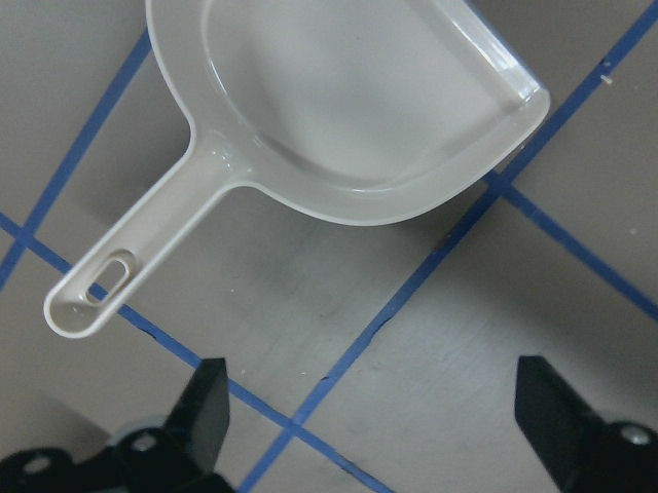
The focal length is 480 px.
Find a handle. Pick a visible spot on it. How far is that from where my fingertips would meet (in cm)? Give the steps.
Where the fingertips would meet: at (372, 361), depth: about 15.9 cm
Handle: at (177, 202), depth: about 26.2 cm
Forward = object depth - fingertip depth = 26.2 - 15.9 = 10.3 cm
Right of the fingertips: about -9.8 cm
Down from the fingertips: about -6.2 cm
Distance = sqrt(forward^2 + right^2 + down^2) = sqrt(10.3^2 + (-9.8)^2 + (-6.2)^2) = 15.5 cm
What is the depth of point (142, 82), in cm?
31.5
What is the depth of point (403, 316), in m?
0.347
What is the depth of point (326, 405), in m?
0.366
